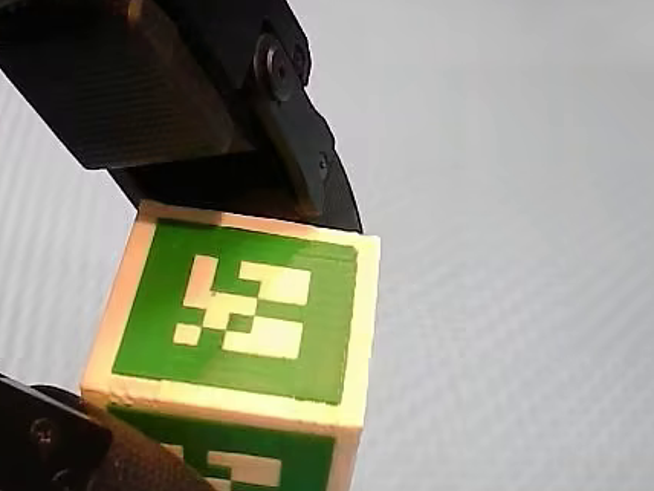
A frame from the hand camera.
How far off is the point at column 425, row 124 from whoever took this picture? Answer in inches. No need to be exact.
The camera is 13 in from the point at column 425, row 124.
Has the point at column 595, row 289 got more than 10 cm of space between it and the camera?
Yes.
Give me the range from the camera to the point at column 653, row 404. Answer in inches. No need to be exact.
Roughly 9 in from the viewpoint.
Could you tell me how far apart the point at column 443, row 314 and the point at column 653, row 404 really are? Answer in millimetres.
57 mm or so.
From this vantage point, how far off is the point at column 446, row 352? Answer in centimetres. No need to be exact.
Somewhere near 23 cm.
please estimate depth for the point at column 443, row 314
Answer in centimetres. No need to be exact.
Depth: 25 cm.
